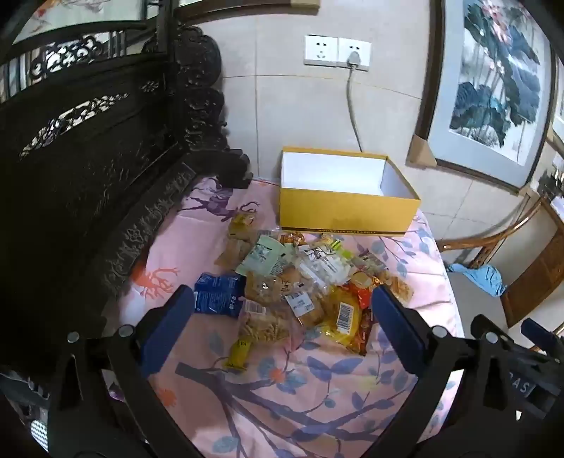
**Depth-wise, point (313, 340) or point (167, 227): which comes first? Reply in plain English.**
Point (313, 340) sits closer.

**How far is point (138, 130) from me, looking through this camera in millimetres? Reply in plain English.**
Point (138, 130) sits about 359 mm away.

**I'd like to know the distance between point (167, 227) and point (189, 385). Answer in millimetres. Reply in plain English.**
About 352 mm apart.

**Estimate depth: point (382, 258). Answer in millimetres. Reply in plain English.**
Estimated at 431 mm.

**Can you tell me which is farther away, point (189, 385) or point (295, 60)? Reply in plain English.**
Point (295, 60) is farther.

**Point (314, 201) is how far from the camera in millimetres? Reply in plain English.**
Close to 426 mm.

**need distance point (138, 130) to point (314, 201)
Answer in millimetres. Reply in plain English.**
approx 410 mm

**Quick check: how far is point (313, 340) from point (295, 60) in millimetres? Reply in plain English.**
It comes to 604 mm.

